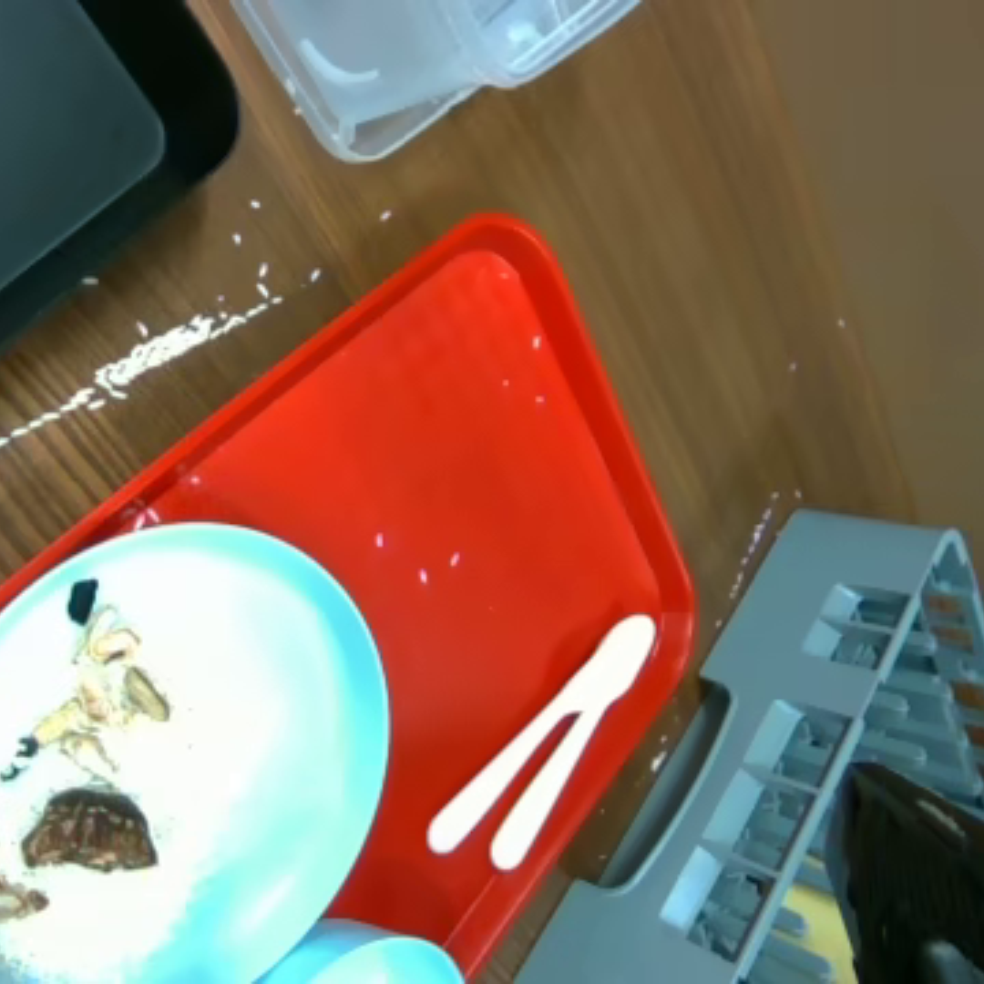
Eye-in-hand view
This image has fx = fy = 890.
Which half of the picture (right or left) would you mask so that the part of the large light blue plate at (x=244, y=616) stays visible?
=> right
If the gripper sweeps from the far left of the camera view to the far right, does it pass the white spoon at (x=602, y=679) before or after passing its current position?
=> after
